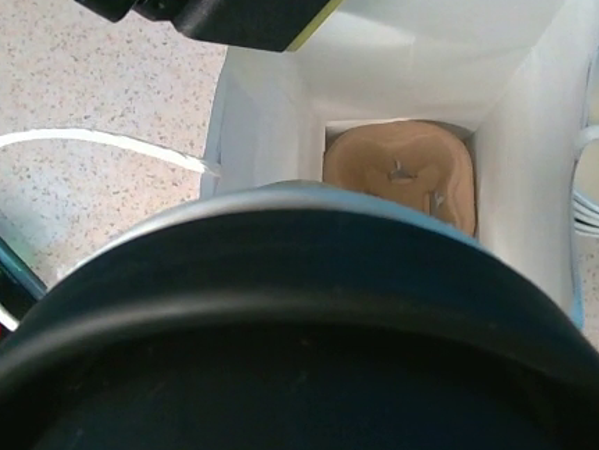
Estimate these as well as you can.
The picture puts the spot at pixel (387, 131) at a depth of 361 millimeters.
Out of the brown cup carrier located at (400, 178) and the takeout coffee located at (300, 396), closest to the camera is the takeout coffee.
The camera's distance to the spot at pixel (417, 265) comes out to 63 millimeters.
The estimated depth of the spot at pixel (292, 260) from the camera is 61 millimeters.
